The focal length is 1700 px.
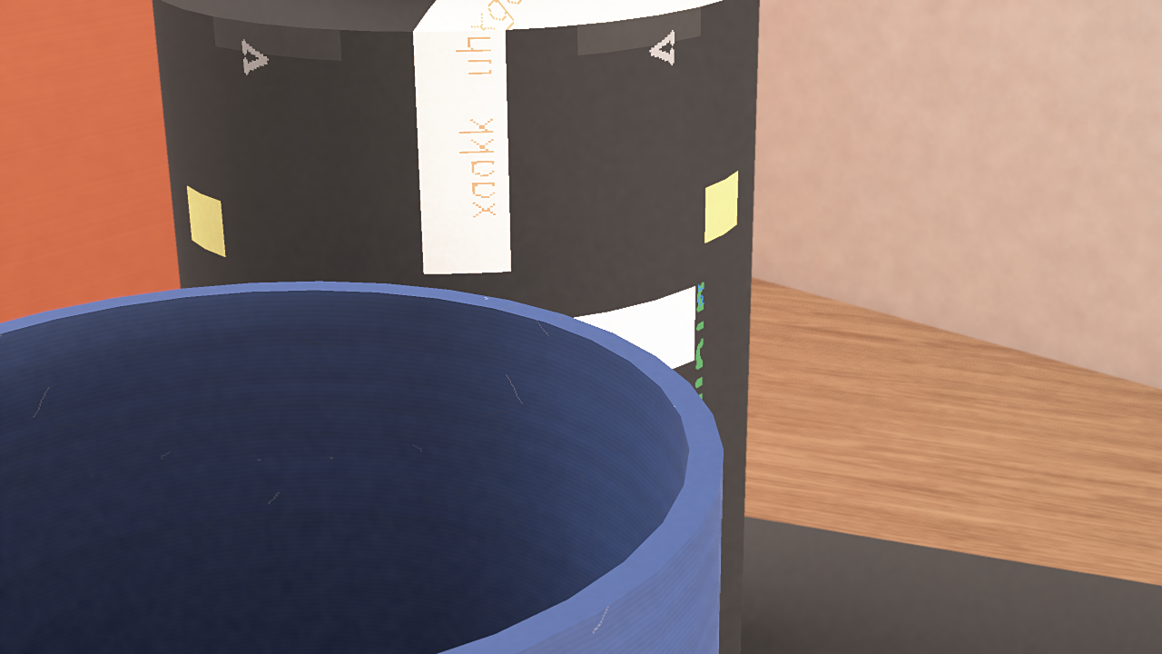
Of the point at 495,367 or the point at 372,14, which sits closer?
the point at 495,367

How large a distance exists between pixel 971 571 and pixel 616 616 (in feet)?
0.75

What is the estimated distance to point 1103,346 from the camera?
389.8 cm

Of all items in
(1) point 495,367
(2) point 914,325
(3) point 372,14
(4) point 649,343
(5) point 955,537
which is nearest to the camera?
(1) point 495,367

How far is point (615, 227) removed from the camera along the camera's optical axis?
8.88 inches

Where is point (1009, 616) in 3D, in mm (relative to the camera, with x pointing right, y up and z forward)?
(82, -55, 324)

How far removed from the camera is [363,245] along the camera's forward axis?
221mm

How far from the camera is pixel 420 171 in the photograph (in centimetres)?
21.7

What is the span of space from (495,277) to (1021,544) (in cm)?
307.4

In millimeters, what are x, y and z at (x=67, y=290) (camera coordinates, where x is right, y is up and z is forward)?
(-1167, 84, 3854)

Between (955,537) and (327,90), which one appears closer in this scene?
(327,90)

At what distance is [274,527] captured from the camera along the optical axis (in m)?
0.20

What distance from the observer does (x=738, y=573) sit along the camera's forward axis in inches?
10.79

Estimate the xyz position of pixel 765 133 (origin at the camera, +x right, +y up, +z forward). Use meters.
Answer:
(0.479, 0.500, 4.397)

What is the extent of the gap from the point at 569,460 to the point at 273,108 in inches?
2.71

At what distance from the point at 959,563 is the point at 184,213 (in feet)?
0.59

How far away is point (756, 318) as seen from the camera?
4.27 meters

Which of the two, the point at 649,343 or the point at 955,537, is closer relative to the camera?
the point at 649,343

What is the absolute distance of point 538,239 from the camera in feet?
0.73

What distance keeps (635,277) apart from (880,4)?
396.6cm

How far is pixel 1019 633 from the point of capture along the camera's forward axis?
1.043 feet

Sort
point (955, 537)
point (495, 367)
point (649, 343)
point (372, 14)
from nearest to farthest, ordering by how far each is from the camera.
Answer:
point (495, 367) < point (372, 14) < point (649, 343) < point (955, 537)

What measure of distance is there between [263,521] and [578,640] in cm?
8.4
